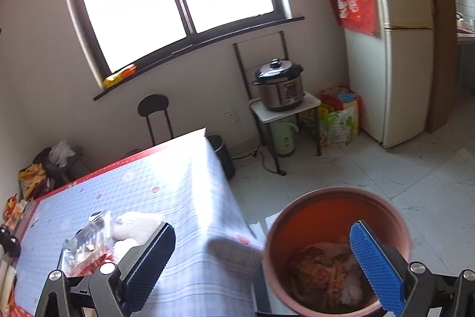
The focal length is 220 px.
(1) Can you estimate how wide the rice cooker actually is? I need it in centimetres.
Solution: I'd say 28.6 cm.
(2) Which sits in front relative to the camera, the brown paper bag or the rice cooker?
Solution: The brown paper bag.
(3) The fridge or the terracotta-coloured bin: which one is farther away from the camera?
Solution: That would be the fridge.
